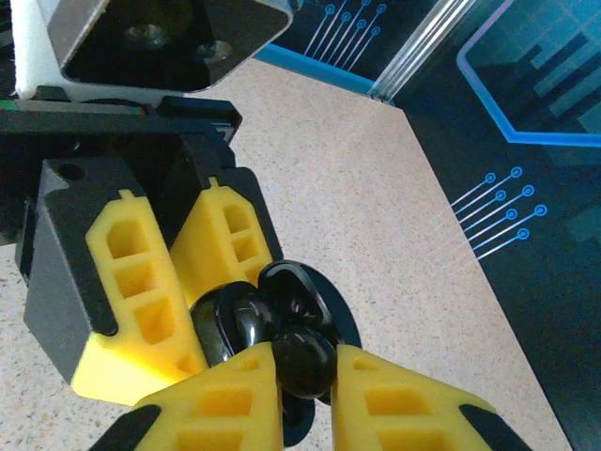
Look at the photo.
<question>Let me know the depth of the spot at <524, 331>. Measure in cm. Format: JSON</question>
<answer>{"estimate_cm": 55.8}</answer>
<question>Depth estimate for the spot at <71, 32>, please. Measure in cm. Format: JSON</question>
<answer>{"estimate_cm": 7.0}</answer>
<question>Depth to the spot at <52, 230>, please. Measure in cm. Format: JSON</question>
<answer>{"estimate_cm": 8.6}</answer>
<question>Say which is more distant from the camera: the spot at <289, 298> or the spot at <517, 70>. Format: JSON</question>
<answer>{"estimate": "spot at <517, 70>"}</answer>
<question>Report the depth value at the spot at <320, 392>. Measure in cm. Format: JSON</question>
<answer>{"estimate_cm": 8.1}</answer>
